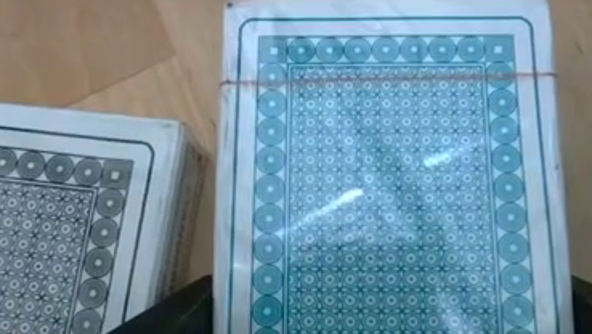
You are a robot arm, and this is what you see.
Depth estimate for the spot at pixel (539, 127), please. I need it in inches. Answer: 3.8 in
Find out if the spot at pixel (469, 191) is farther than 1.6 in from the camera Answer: yes
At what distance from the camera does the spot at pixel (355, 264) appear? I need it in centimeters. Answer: 9.4 cm
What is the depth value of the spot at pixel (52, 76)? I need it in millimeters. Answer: 130 mm
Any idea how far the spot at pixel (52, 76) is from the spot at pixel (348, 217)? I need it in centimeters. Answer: 8.2 cm
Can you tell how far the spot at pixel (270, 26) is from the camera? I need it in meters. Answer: 0.107 m
